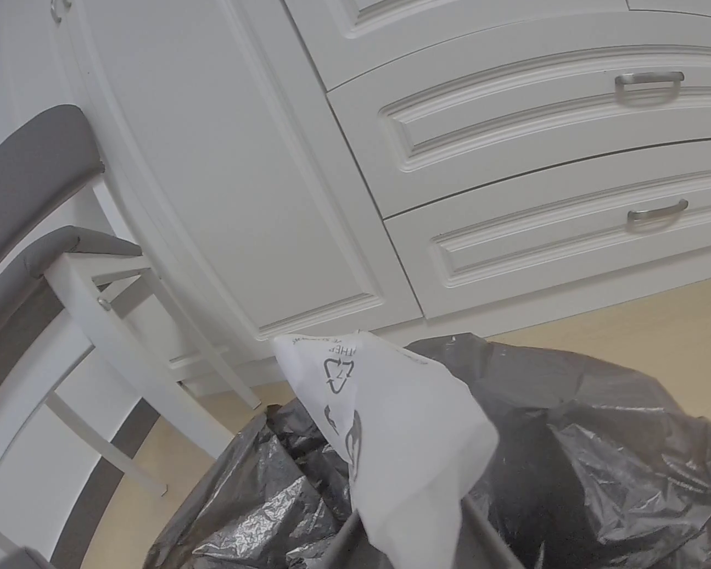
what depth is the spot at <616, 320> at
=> 34.2cm
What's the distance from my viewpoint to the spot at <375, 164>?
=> 36.4cm
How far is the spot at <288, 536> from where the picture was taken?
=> 11.5cm
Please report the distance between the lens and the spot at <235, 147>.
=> 39.6cm
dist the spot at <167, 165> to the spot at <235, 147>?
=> 14.4cm
